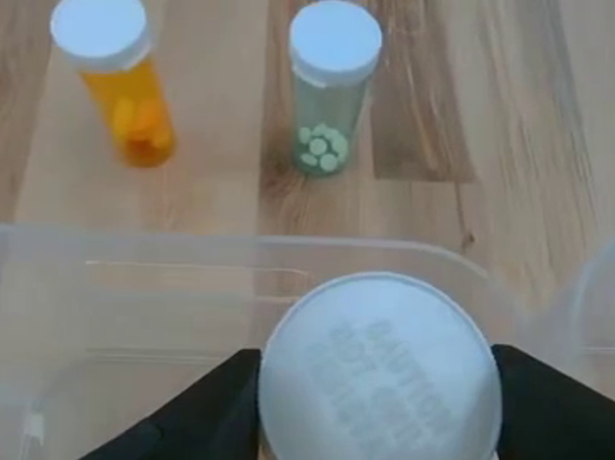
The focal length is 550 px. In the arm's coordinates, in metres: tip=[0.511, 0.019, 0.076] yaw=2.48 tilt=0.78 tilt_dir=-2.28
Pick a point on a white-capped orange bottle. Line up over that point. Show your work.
White-capped orange bottle: at (380, 397)
Where the gripper would land: (356, 363)
Offset right in the picture ≈ 0.002 m
Offset up in the picture ≈ -0.009 m
Picture right, in the arm's axes = (cos(yaw), sin(yaw)) = (cos(2.48), sin(2.48)) = (-0.789, 0.614)
Picture up, in the arm's axes = (-sin(yaw), cos(yaw)) = (-0.614, -0.789)
Move = offset right × picture right + offset up × picture up = 0.002 × (-0.789, 0.614) + (-0.009) × (-0.614, -0.789) = (0.004, 0.008) m
New position = tip + move = (0.511, 0.019) + (0.004, 0.008) = (0.515, 0.027) m
Length of the move = √(0.004² + 0.008²) = 0.009 m
Lined up before the move (within 0.02 m)? 0.009 < 0.02, so yes
